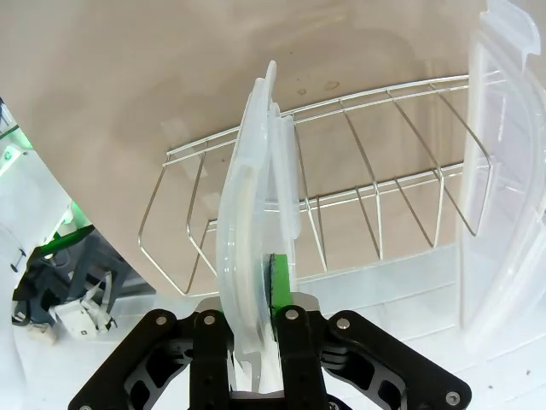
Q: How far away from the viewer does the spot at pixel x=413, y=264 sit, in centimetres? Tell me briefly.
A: From the lens, the spot at pixel x=413, y=264 is about 138.0 cm away.
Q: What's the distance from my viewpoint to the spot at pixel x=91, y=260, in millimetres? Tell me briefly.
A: Along the camera's viewing axis, the spot at pixel x=91, y=260 is 1612 mm out.
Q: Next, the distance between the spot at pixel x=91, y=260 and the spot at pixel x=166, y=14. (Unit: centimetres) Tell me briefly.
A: Straight-line distance, the spot at pixel x=91, y=260 to the spot at pixel x=166, y=14: 180.0 cm.
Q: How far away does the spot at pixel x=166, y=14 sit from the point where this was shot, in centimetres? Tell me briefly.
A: From the lens, the spot at pixel x=166, y=14 is about 17.6 cm away.
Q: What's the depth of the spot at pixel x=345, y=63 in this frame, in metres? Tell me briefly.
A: The range from the camera to the spot at pixel x=345, y=63 is 0.202 m.
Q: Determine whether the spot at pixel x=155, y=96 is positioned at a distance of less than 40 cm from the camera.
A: Yep.
